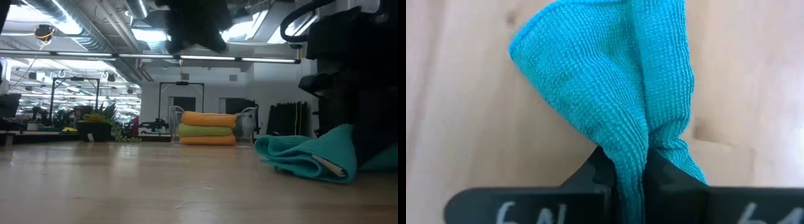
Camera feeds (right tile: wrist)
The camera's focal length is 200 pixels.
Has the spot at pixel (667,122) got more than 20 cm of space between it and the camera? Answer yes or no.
no
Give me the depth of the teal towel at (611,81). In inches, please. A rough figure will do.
3 in
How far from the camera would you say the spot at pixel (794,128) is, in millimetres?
119 mm
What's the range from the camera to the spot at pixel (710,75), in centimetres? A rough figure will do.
11 cm
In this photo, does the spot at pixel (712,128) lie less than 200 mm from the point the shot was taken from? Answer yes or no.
yes
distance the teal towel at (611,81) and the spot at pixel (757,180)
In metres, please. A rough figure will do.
0.10 m
